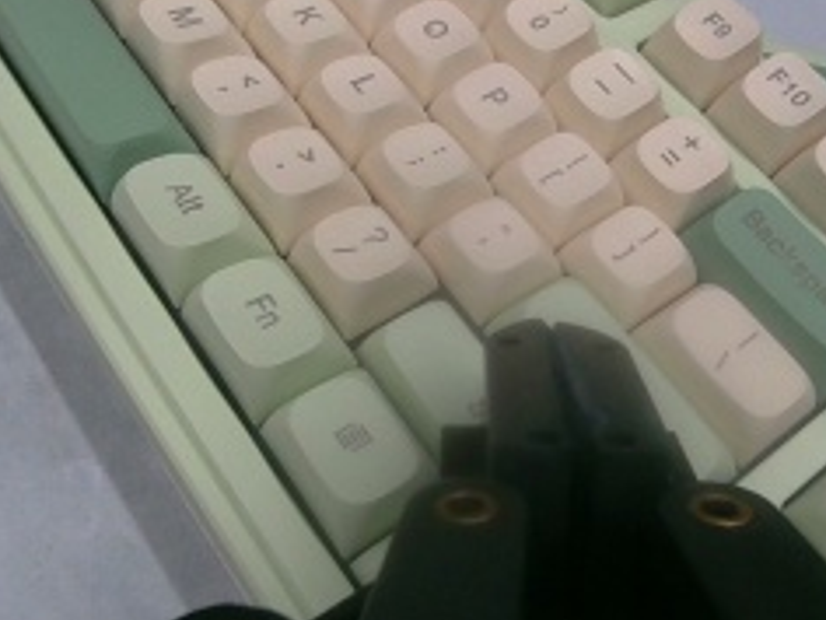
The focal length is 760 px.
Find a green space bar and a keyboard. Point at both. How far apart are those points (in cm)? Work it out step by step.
Green space bar: at (113, 120), depth ~ 12.2 cm
Keyboard: at (358, 152), depth ~ 12.9 cm
Gap across the image ~ 3.8 cm
Depth gap = 12.9 - 12.2 = 0.7 cm
Total distance = sqrt(gap across the image**2 + depth gap**2) = sqrt(3.8**2 + 0.7**2) = 3.9 cm
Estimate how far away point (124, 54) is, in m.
0.130
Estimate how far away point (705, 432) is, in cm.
11.3
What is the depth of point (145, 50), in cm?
13.3
